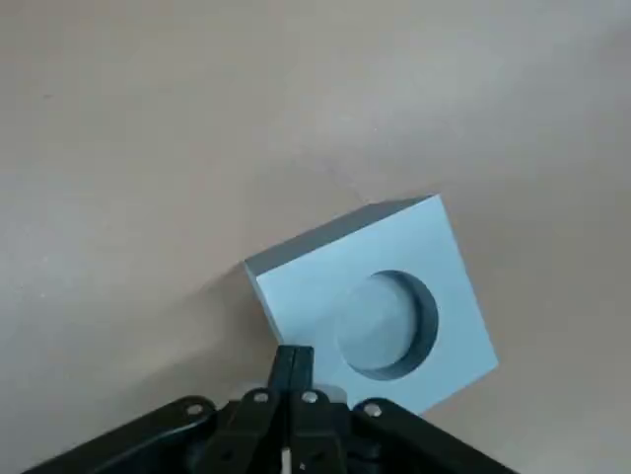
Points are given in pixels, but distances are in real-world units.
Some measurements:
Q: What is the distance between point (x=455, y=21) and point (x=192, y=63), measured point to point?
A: 6.7 in
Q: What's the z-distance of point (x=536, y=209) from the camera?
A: 10.6 in
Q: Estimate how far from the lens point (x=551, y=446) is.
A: 11.3 in
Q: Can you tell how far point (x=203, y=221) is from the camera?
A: 8.6 in
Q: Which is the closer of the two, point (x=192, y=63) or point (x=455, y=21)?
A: point (x=192, y=63)
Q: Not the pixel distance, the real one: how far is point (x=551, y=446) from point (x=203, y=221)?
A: 11.8 in
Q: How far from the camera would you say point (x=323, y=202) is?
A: 9.2 in
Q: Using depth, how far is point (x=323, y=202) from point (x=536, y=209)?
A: 6.1 in
